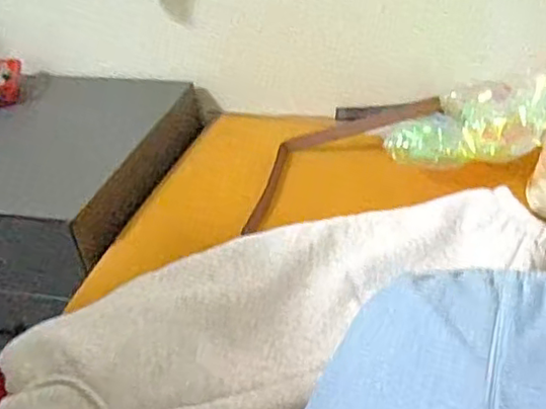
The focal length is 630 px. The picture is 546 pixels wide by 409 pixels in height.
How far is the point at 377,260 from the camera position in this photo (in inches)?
28.91

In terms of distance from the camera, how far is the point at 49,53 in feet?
4.14

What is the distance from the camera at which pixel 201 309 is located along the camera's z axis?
69.3 cm

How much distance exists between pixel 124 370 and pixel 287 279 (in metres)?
0.20

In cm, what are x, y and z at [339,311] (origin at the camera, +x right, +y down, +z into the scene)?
(7.4, 11.1, 69.4)

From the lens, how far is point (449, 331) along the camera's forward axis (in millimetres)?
520

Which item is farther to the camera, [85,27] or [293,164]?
[85,27]

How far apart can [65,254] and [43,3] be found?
0.48 metres

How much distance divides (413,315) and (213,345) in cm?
21.9

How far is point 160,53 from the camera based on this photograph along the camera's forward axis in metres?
1.33

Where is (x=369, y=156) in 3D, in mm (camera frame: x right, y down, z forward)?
(151, -76, 967)

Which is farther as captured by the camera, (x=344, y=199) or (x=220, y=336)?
(x=344, y=199)

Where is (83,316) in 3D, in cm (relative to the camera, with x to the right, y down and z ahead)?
(-19.0, 11.0, 69.2)

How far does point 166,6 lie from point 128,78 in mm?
287

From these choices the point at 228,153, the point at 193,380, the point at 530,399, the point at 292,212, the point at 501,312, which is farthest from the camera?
the point at 228,153

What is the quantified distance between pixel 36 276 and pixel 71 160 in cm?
28.3

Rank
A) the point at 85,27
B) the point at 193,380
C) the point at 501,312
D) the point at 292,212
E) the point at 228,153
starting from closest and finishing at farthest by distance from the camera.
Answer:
the point at 501,312 → the point at 193,380 → the point at 292,212 → the point at 228,153 → the point at 85,27

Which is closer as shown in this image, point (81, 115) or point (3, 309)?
point (3, 309)

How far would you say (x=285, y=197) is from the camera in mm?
956

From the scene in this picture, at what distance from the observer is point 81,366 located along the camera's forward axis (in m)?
0.64

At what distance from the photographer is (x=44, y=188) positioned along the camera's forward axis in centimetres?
133.5

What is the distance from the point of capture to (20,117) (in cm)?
122.0

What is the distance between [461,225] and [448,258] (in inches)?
1.91
